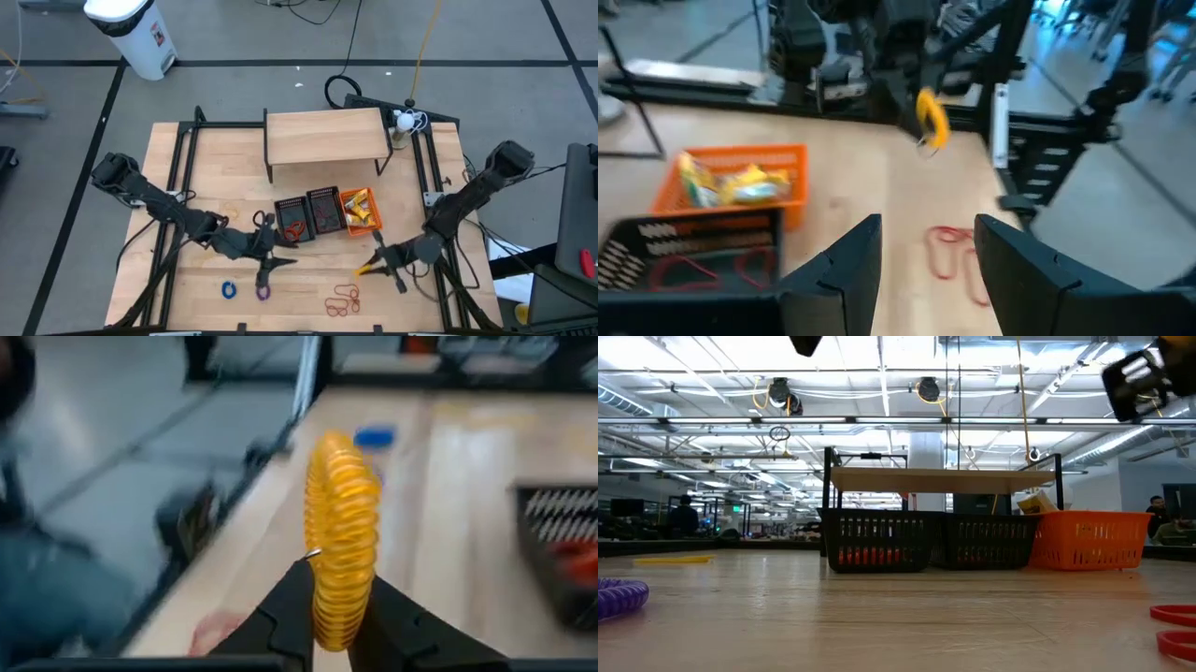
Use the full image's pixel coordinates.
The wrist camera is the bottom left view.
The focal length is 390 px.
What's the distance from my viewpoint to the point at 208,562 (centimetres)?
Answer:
~34.0 centimetres
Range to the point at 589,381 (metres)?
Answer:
~0.567 metres
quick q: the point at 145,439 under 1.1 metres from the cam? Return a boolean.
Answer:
False
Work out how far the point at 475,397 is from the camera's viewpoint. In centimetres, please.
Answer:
~59.7 centimetres
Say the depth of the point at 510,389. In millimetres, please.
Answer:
~595 millimetres
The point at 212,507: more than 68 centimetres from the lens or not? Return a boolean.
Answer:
False
